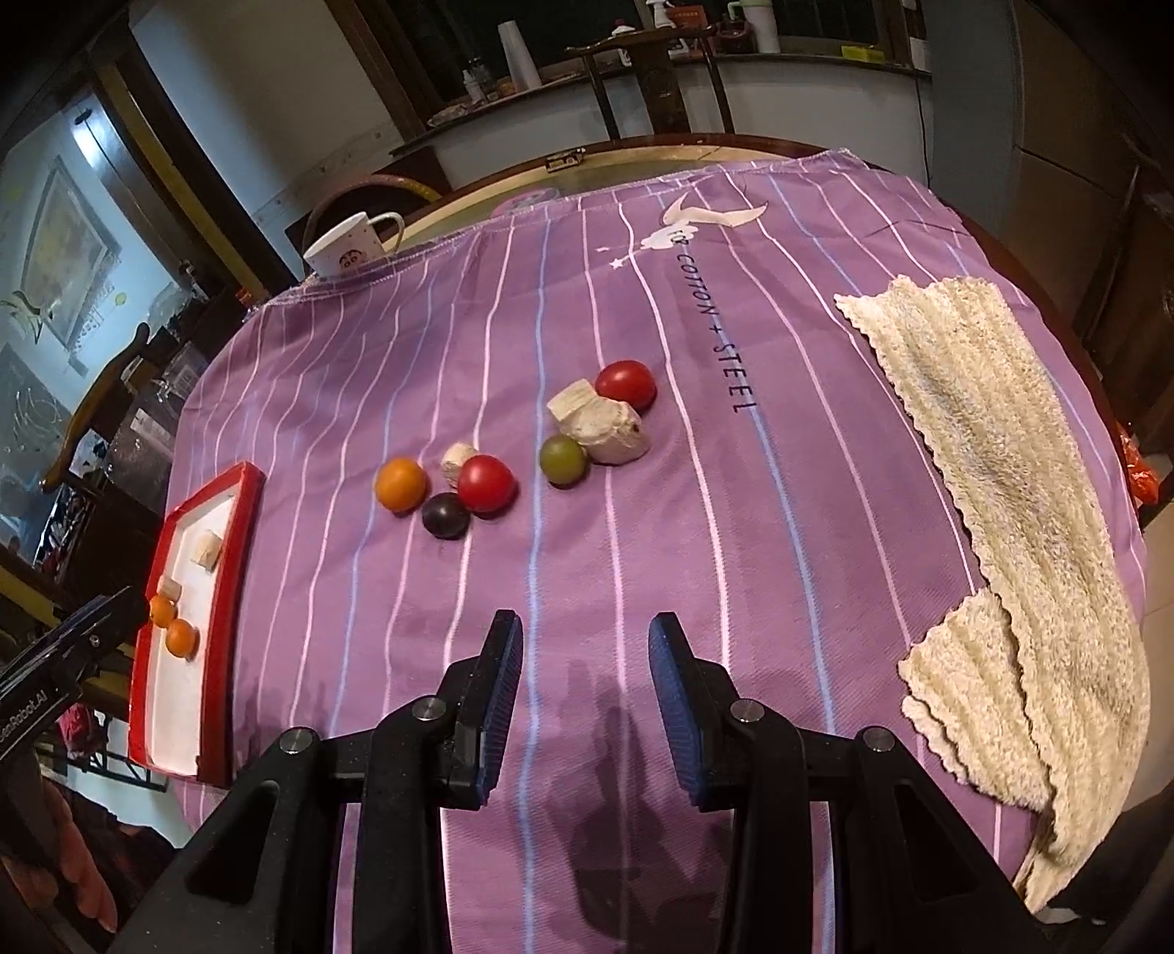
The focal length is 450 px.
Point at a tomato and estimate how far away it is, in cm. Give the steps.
Pixel: (629, 382)
Opposite edges: (601, 370), (655, 394)
Span in the image = √((655 − 601)² + (394 − 370)²) = 59 px
Physical span ≈ 3.4 cm
Depth = focal length × physical span / span in the image = 450 × 3.4 / 59 = 25.9 cm
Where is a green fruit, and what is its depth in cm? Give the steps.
Pixel: (560, 459)
Opposite edges: (545, 440), (578, 480)
Span in the image = √((578 − 545)² + (480 − 440)²) = 52 px
Physical span ≈ 2.8 cm
Depth = focal length × physical span / span in the image = 450 × 2.8 / 52 = 24.2 cm
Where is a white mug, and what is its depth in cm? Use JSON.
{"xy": [352, 243], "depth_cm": 44.3}
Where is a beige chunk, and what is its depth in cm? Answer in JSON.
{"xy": [205, 555], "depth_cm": 31.7}
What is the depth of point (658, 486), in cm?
23.0
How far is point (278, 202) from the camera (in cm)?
127.0
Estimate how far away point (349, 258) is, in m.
0.453
